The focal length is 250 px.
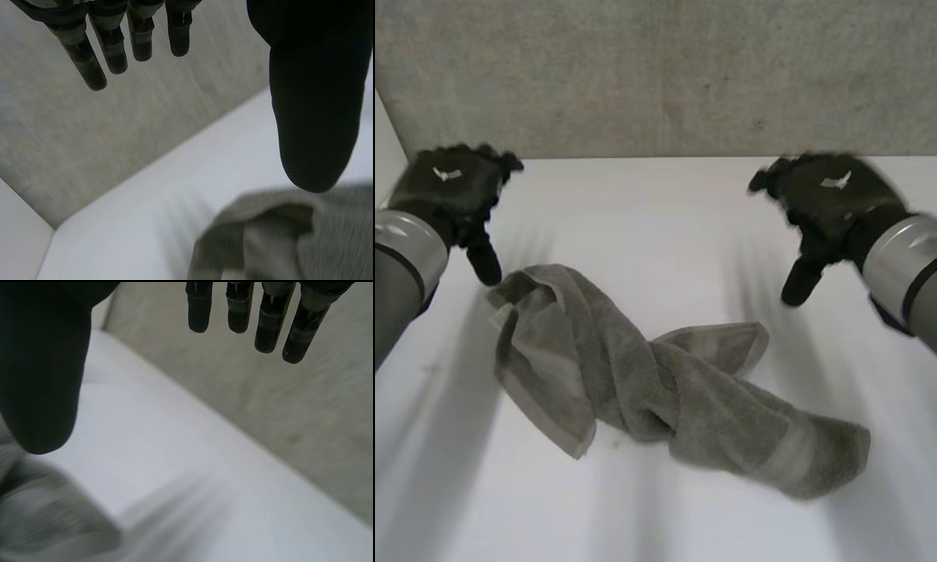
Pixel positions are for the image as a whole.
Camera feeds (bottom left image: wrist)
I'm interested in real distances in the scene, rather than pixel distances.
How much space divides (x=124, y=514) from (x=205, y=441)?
0.920 feet

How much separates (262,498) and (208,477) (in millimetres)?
125

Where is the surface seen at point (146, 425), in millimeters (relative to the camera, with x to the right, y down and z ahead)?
(-93, 7, 574)

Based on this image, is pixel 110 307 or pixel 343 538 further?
pixel 110 307

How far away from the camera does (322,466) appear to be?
2.051ft

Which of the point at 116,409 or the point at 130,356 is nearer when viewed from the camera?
the point at 116,409

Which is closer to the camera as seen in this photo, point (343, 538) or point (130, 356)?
point (343, 538)

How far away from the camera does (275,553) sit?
1.401 ft

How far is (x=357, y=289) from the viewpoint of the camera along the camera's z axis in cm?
52.6

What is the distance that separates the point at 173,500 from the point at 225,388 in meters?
0.401

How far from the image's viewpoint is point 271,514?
49.7cm

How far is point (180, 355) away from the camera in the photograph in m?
0.792

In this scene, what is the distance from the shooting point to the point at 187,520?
418mm

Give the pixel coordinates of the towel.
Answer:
(34, 521)

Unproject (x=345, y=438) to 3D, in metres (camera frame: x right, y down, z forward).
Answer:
(0.383, 0.041, 0.587)

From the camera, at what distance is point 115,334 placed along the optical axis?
92.5 centimetres

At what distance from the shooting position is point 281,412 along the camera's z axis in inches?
25.85

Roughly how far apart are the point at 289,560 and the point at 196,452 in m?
0.269
